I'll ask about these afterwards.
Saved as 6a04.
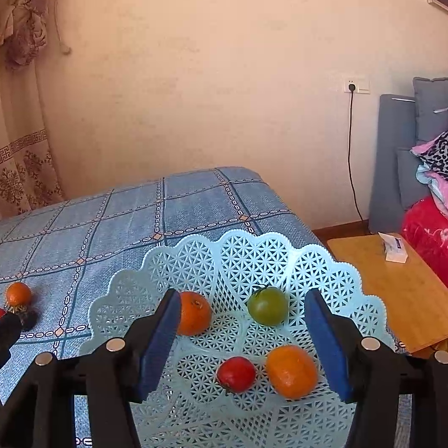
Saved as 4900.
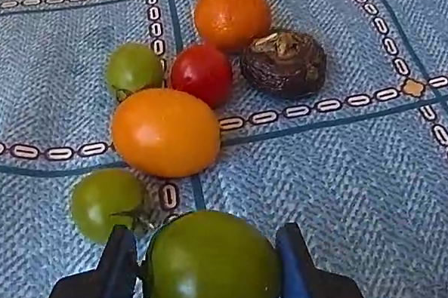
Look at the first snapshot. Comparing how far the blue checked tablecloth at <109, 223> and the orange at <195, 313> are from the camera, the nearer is the orange.
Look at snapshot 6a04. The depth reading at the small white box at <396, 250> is 34.9 inches.
